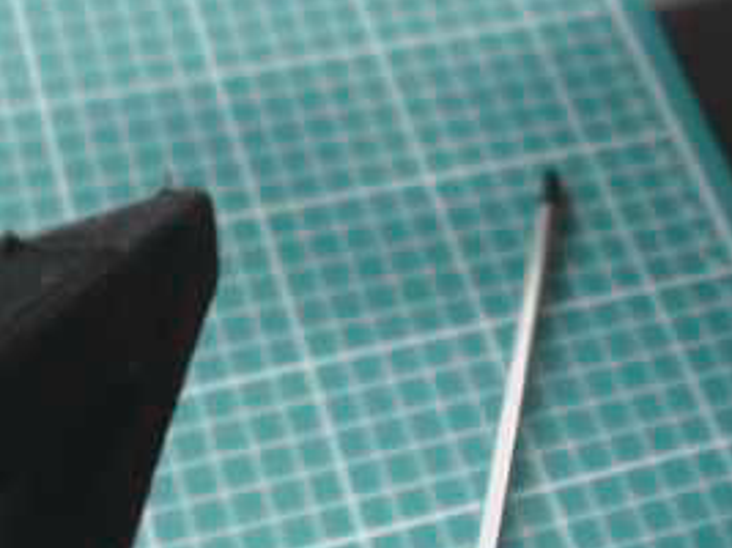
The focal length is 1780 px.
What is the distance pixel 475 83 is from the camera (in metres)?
0.51

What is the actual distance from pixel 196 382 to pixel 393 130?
9.7cm

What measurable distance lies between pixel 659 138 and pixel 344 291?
108 millimetres

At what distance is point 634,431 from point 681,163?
91 mm

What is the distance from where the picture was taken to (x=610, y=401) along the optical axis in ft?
1.51

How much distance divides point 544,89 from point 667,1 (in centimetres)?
5.8

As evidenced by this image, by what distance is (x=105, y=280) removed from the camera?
120mm

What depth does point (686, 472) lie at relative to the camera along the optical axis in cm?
44.9

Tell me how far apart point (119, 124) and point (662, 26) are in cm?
16.8

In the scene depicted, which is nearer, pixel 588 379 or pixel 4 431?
pixel 4 431

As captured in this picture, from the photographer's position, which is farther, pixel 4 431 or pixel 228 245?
pixel 228 245

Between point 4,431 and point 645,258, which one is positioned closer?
point 4,431

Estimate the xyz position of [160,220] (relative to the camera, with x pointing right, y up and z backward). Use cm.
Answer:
(-1.6, 0.4, -13.8)

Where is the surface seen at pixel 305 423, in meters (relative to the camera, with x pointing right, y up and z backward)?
(-0.015, -0.037, -0.447)

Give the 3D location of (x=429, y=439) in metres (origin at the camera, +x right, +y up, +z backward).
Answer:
(0.016, -0.041, -0.449)

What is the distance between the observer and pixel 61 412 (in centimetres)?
9.9

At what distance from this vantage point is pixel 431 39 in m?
0.52

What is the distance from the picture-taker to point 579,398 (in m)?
0.46

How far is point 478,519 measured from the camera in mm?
439

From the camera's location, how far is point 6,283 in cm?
11.5

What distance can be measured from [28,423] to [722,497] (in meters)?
0.37
